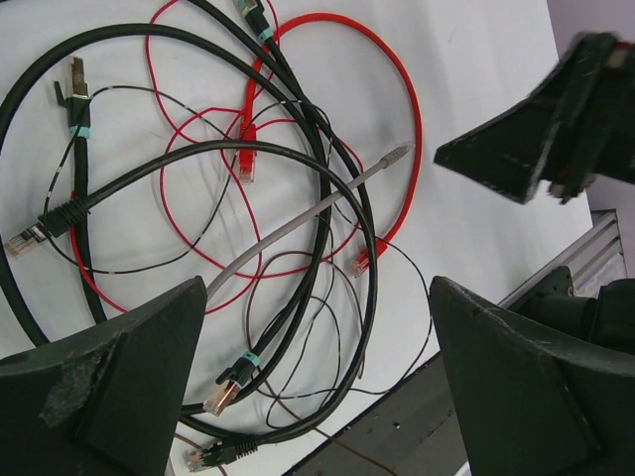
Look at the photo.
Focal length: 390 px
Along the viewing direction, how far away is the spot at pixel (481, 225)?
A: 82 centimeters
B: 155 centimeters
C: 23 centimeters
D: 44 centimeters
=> D
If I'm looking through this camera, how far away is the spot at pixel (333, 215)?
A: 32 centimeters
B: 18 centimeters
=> A
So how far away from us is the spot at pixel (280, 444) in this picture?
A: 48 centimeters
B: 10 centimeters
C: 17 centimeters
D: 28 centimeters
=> D
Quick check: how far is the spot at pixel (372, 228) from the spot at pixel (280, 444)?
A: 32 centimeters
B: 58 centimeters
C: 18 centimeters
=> C
